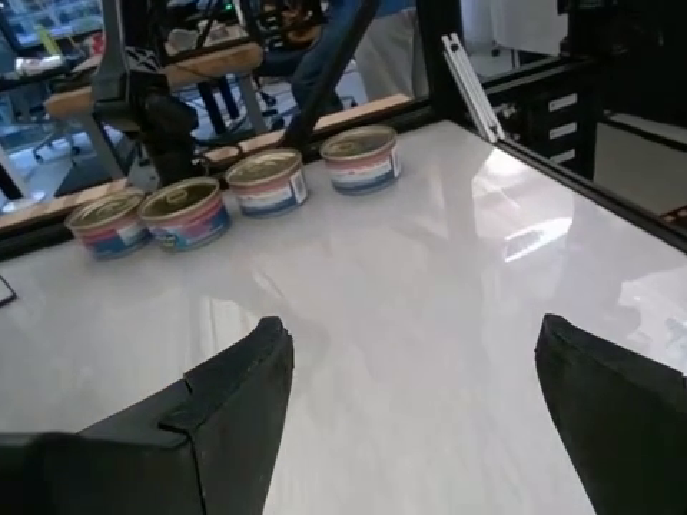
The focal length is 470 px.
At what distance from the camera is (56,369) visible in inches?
14.68

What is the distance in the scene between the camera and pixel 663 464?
63mm

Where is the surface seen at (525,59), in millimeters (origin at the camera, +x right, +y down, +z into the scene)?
(1273, -1383, 3158)

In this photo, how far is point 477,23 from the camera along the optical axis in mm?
3412

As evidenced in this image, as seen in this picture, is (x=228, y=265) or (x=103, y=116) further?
(x=103, y=116)

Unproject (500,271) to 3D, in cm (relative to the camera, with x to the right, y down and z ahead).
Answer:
(11.8, 1.0, 34.3)

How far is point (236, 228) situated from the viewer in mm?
503

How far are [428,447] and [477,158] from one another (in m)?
0.357

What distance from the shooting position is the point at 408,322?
321mm

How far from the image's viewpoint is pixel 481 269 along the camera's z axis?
0.349 m

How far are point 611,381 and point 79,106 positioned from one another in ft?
6.457

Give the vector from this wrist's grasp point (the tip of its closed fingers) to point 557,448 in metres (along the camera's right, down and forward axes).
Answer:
(0.089, 0.074, 0.112)

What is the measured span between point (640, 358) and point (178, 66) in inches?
75.02

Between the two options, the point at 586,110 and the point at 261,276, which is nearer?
the point at 261,276

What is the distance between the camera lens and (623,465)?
0.072 m

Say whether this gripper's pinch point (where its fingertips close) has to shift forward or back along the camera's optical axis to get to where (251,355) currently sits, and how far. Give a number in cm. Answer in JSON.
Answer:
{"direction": "back", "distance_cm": 2.4}

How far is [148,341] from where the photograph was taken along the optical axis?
376mm

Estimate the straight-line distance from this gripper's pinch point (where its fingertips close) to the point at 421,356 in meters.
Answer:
0.192

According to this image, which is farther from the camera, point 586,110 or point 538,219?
point 586,110

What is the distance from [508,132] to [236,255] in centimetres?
43.6

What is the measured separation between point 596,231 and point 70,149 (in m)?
4.272

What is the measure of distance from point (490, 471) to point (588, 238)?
21.2 cm

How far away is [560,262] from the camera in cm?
33.4

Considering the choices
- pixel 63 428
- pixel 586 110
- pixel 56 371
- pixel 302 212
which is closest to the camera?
pixel 63 428

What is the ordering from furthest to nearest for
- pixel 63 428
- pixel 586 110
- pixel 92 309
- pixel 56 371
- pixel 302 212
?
1. pixel 586 110
2. pixel 302 212
3. pixel 92 309
4. pixel 56 371
5. pixel 63 428

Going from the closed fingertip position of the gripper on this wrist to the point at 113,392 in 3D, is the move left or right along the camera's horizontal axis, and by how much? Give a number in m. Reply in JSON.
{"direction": "left", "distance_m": 0.179}

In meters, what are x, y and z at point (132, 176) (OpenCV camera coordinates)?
(-0.280, -0.108, 0.633)
